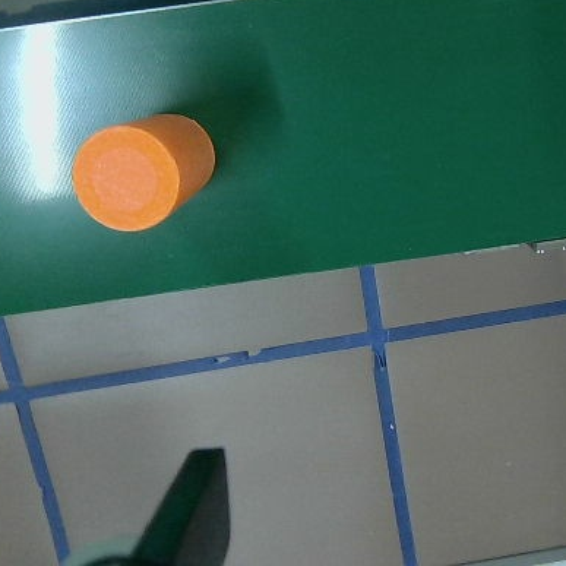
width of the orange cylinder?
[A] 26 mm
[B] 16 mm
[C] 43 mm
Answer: [C] 43 mm
